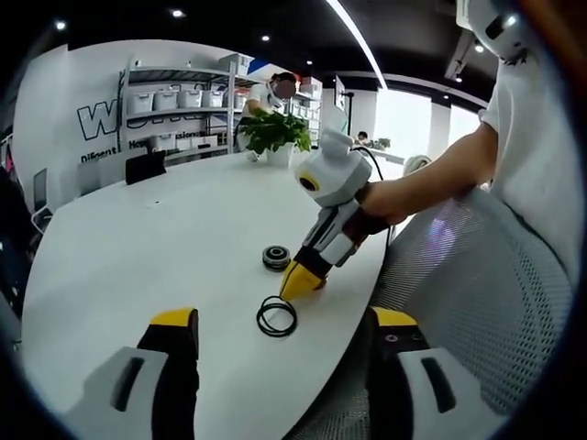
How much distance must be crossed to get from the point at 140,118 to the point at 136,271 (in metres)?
2.46

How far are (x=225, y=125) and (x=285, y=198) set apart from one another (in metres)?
2.91

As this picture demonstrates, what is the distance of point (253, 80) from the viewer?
7.965 ft

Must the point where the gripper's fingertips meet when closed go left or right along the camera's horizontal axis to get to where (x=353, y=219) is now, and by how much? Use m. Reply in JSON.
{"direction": "right", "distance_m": 0.063}

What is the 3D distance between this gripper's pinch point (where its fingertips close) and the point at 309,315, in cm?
11.1

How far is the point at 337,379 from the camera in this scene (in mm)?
140

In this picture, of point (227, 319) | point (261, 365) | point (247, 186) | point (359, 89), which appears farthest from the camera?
point (359, 89)

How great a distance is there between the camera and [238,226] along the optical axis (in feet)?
1.27

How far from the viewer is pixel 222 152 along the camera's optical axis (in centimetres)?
273.9

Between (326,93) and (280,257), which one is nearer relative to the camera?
(280,257)

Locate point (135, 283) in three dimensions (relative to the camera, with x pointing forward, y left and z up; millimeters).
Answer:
(214, 235, -93)

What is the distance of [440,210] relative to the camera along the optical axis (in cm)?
26.1

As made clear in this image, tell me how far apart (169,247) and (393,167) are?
5.373 feet

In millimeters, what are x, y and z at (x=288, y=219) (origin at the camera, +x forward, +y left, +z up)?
(431, 3, 7)

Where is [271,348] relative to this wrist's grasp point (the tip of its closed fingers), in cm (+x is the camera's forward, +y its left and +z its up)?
(5.3, 2.3, -7.2)

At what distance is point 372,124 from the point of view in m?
4.85

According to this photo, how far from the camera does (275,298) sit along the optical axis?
0.23 metres

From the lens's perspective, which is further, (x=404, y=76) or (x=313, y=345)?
(x=404, y=76)

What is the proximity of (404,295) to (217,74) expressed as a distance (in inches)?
115.49

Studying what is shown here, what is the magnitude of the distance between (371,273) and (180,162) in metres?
2.88

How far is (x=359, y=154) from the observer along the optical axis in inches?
7.88

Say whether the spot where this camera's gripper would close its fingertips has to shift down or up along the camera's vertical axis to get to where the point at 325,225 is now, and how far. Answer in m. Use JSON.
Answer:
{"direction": "up", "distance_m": 0.056}

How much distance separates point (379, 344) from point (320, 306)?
16.4 centimetres

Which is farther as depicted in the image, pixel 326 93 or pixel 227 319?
pixel 326 93

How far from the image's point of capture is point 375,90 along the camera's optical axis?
173.02 inches

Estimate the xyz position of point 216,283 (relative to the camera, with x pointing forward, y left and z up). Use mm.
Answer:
(246, 101, -85)

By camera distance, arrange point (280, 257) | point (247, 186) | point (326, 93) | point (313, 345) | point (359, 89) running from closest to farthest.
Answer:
point (313, 345) < point (280, 257) < point (247, 186) < point (359, 89) < point (326, 93)
